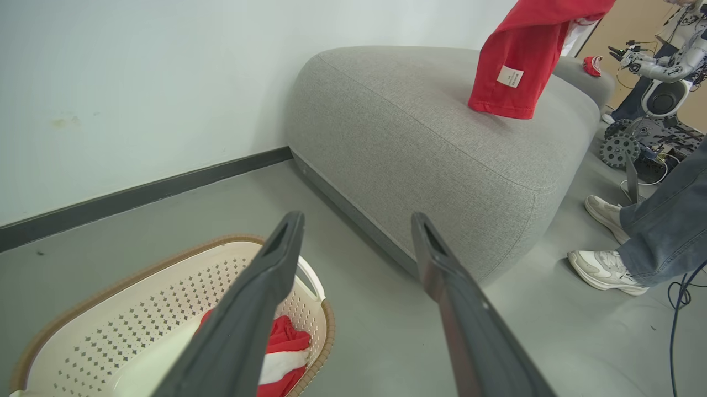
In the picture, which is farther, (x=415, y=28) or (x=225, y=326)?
(x=415, y=28)

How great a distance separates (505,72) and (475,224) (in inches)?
9.25

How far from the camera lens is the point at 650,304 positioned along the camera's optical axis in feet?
2.510

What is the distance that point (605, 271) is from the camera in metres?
0.728

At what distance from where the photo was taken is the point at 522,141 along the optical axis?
17.08 inches

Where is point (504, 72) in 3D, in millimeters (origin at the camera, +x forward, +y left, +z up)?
(399, -229, 211)

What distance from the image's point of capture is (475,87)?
435 millimetres

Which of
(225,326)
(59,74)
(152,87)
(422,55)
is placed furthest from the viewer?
(422,55)

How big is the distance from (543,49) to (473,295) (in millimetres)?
446

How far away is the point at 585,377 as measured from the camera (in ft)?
1.805

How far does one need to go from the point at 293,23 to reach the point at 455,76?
35.3 cm

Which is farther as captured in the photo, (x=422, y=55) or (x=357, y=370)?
(x=422, y=55)

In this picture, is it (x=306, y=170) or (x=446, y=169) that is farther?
(x=306, y=170)

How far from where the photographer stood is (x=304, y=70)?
1.806 ft

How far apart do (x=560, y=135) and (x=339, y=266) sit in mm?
524

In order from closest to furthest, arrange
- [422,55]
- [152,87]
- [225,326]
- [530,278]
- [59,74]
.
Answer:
[225,326], [59,74], [152,87], [422,55], [530,278]

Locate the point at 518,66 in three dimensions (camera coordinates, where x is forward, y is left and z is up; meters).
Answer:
(0.388, -0.245, 0.215)

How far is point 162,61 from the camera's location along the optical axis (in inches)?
16.90

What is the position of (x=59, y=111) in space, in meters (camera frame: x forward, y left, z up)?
(0.373, 0.440, 0.150)

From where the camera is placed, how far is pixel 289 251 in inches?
3.54

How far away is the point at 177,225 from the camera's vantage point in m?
0.549

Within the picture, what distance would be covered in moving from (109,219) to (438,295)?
0.668m

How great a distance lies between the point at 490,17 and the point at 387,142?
996 millimetres
